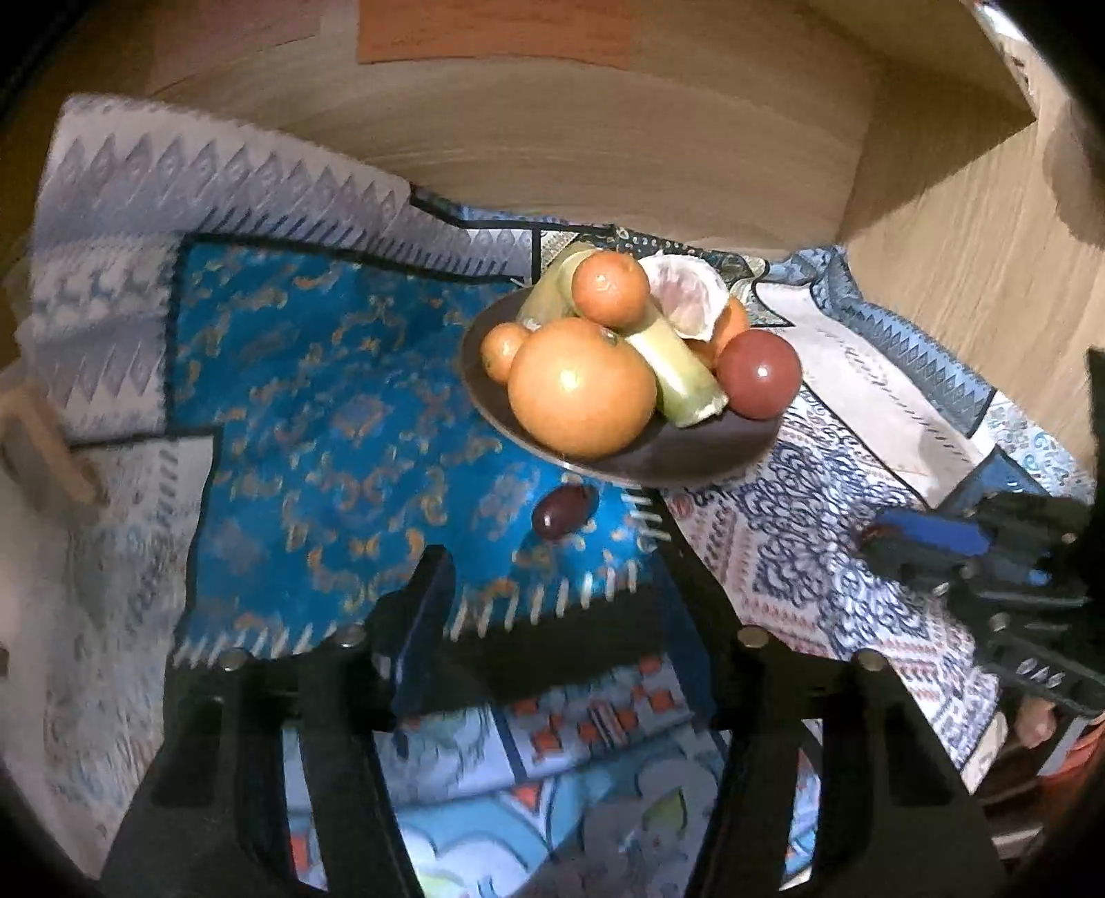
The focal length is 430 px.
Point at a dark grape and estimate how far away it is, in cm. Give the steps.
Position in the image: (563, 510)
Edge pixels: (550, 492), (579, 529)
Apparent span = sqrt((579 - 550)**2 + (529 - 492)**2) = 47 px
True span ~ 2.0 cm
Distance = focal length * true span / apparent span = 430 * 2.0 / 47 = 18.3 cm
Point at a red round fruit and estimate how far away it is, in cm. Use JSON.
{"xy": [758, 374], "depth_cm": 19.6}
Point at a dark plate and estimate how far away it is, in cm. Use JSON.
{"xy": [691, 465], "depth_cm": 19.4}
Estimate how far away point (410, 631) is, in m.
0.08
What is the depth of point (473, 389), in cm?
20.7
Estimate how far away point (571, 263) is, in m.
0.21
